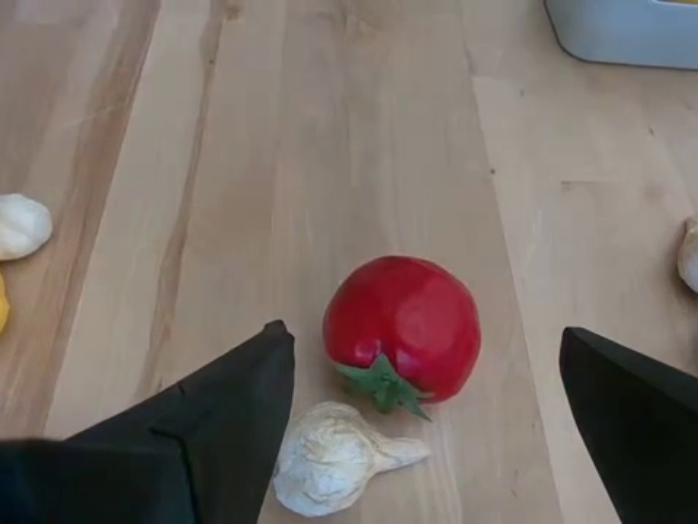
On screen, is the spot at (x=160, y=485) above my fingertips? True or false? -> False
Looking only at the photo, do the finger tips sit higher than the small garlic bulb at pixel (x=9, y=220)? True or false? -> False
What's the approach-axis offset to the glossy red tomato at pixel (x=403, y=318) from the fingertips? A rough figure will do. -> Roughly 7 centimetres
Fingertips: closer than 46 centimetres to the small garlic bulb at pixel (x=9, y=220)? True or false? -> True
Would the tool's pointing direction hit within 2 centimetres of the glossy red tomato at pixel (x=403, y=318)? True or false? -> False
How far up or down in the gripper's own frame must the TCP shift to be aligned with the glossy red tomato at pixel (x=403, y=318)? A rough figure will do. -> 3 centimetres down
